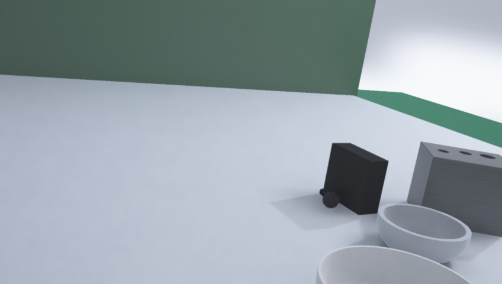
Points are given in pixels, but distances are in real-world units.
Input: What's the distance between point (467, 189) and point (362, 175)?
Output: 12 cm
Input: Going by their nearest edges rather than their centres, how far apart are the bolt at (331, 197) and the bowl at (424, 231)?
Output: 7 cm
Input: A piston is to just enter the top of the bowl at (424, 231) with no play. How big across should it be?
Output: 8 cm
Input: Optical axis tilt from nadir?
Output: 75 deg
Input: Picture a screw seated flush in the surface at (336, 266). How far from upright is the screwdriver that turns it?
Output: 79 deg
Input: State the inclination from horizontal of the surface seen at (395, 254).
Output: 88 deg
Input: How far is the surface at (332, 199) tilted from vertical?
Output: 0 deg
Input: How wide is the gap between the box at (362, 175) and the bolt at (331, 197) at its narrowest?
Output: 1 cm
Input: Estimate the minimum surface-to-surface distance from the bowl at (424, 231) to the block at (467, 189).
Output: 4 cm
